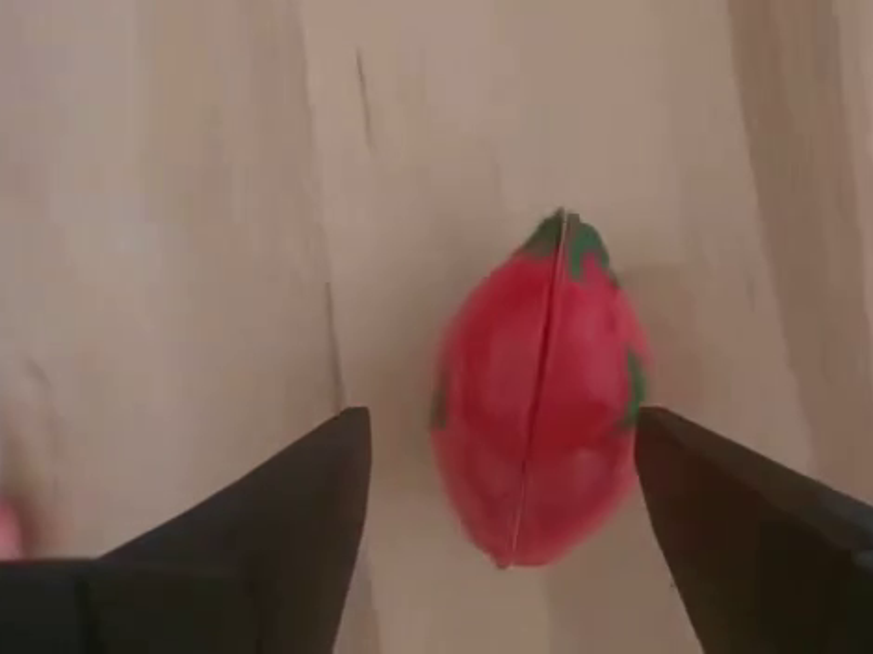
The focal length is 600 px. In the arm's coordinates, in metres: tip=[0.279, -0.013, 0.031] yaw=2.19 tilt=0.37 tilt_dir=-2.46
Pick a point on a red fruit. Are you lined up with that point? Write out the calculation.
Red fruit: pixel (539, 413)
Where the gripper would land: (514, 419)
Error right in the image ≈ 0.005 m
Error up in the image ≈ 0.002 m
Image right, in the arm's axes = (cos(yaw), sin(yaw)) = (cos(2.19), sin(2.19)) = (-0.580, 0.814)
Image up, in the arm's axes = (-sin(yaw), cos(yaw)) = (-0.814, -0.580)
Move = error right × image right + error up × image up = 0.005 × (-0.580, 0.814) + 0.002 × (-0.814, -0.580) = (-0.005, 0.003) m
Target = tip + move = (0.279, -0.013) + (-0.005, 0.003) = (0.274, -0.010) m
Distance to move = √((-0.005)² + 0.003²) = 0.006 m
Lined up (within 0.02 m)? 0.006 < 0.02, so yes
